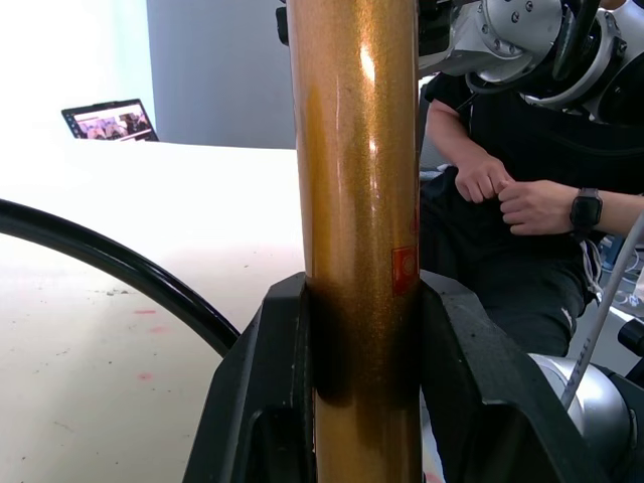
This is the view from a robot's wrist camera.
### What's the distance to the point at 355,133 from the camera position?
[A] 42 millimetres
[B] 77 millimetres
B

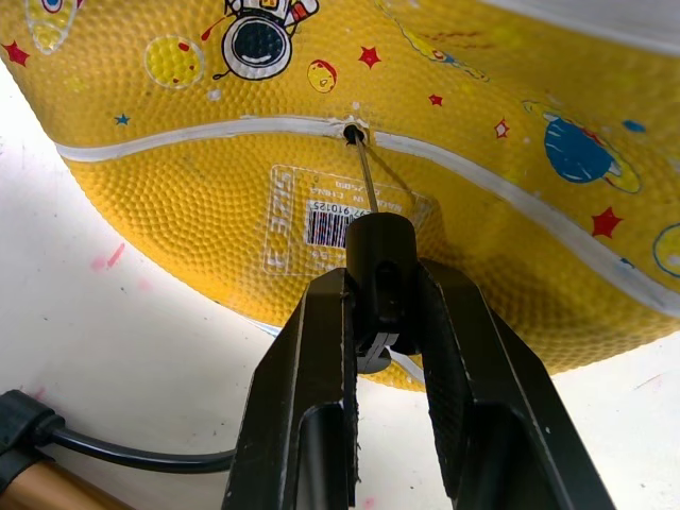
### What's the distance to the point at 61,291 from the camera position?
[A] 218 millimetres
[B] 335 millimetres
A

